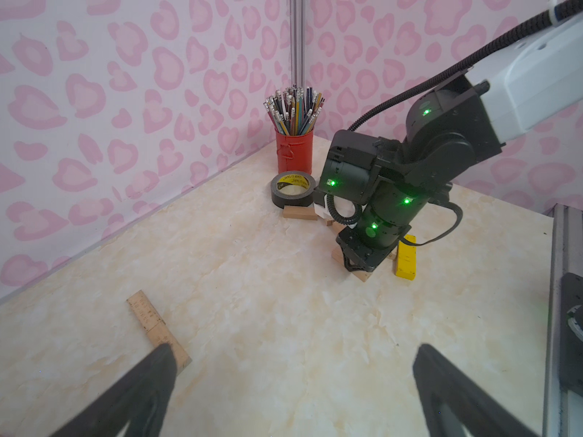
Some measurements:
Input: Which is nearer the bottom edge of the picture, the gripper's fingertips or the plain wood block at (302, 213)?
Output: The gripper's fingertips are closer to the bottom edge than the plain wood block at (302, 213).
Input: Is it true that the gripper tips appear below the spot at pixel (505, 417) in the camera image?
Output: No.
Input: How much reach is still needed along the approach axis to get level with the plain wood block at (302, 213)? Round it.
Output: About 41 cm.
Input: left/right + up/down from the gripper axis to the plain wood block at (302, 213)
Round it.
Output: The sideways and vertical offset from the gripper's axis to the plain wood block at (302, 213) is 2 cm to the right and 14 cm down.
